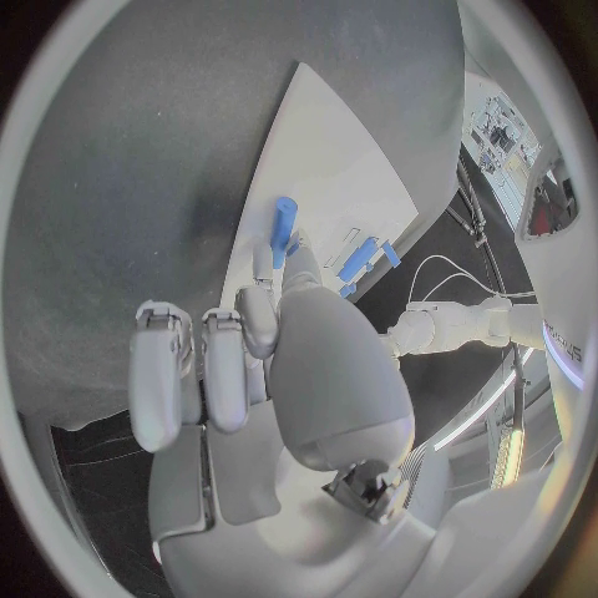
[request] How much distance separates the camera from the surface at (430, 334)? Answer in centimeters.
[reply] 33.2 centimetres
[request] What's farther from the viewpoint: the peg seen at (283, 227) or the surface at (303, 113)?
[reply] the peg seen at (283, 227)
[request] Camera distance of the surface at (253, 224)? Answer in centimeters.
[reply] 10.9 centimetres
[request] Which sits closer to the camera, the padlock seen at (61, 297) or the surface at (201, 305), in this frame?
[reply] No padlock in view, so I can't say.
